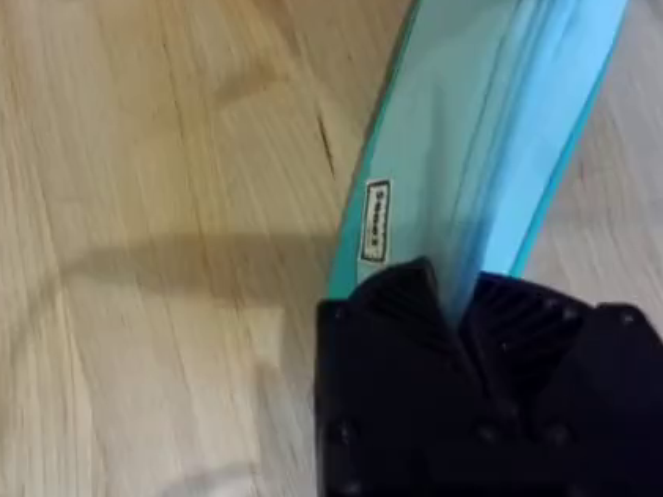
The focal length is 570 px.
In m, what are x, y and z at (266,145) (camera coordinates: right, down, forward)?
(-0.032, -0.050, 0.279)

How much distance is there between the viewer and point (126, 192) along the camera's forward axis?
275 mm

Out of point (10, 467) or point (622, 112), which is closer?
point (10, 467)

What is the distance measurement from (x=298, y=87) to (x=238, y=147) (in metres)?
0.04

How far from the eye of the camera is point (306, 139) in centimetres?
27.9

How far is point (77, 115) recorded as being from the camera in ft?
0.92

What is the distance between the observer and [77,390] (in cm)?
26.4

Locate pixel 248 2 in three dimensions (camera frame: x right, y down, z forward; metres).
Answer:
(-0.042, -0.124, 0.286)

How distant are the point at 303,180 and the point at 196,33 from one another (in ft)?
0.30

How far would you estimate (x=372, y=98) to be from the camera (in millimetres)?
281

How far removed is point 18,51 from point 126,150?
0.253ft

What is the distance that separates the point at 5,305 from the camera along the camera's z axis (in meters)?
0.27

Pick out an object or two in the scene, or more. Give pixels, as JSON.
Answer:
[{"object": "small sewn label", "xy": [375, 222]}]

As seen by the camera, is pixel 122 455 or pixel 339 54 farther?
pixel 339 54

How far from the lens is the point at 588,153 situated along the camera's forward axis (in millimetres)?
279

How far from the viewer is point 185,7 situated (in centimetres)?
28.6

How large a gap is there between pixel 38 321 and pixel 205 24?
0.17 meters
